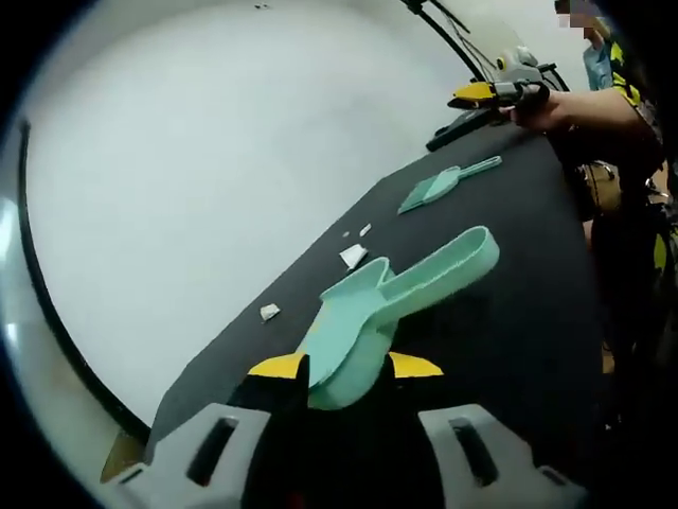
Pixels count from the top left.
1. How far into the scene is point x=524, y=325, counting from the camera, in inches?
3.1 in
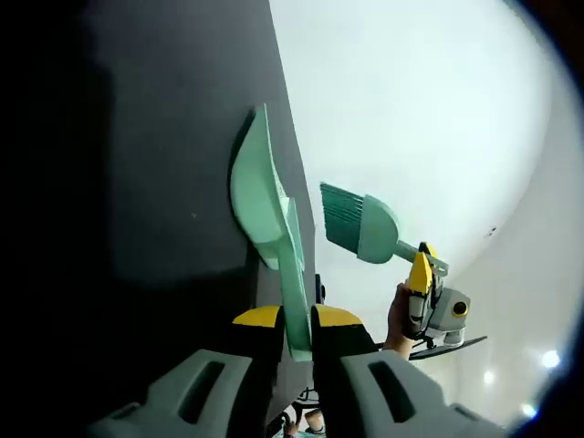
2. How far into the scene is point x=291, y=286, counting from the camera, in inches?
4.5 in
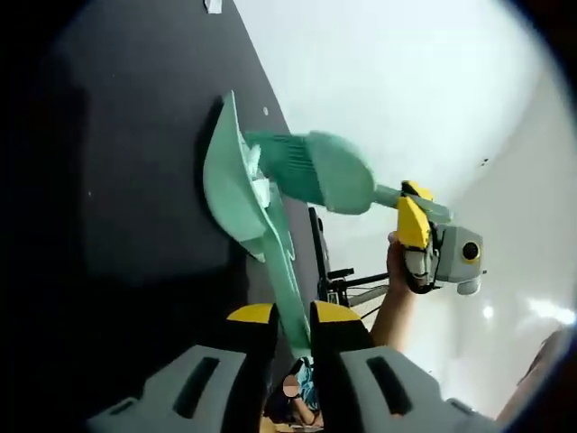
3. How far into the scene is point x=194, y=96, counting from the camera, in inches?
4.0 in
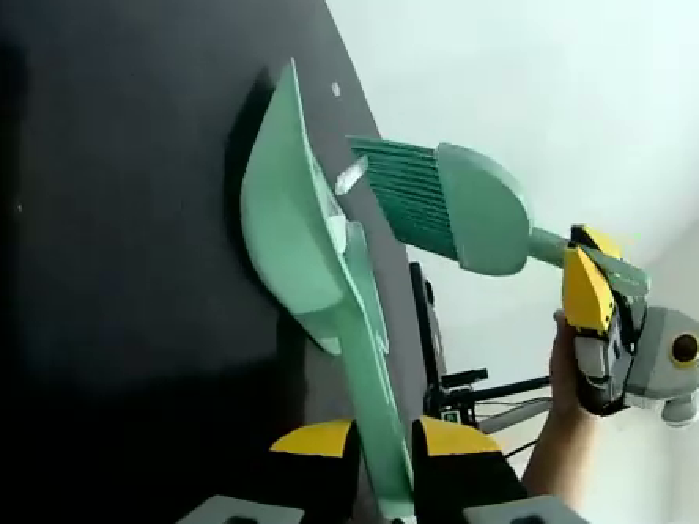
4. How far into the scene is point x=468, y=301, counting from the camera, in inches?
69.2 in
